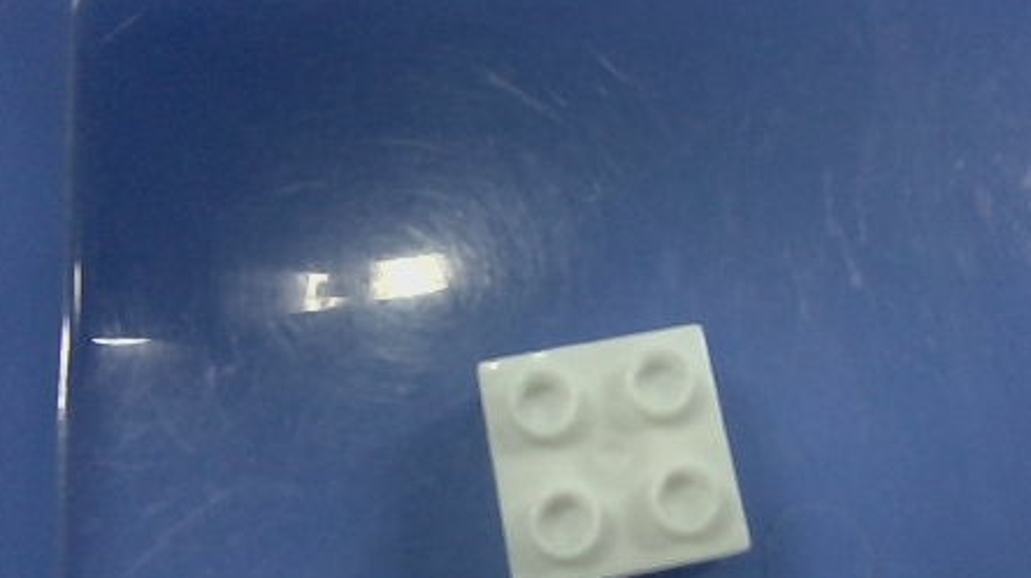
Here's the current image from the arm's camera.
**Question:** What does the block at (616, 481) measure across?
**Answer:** 1.2 in

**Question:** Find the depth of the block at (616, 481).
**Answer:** 5.7 in

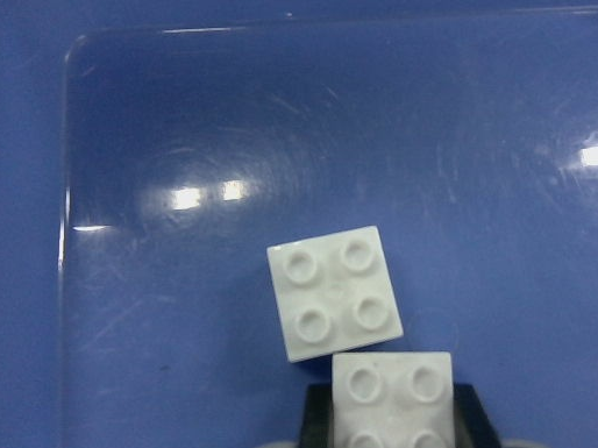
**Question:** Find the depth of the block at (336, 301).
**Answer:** 5.8 in

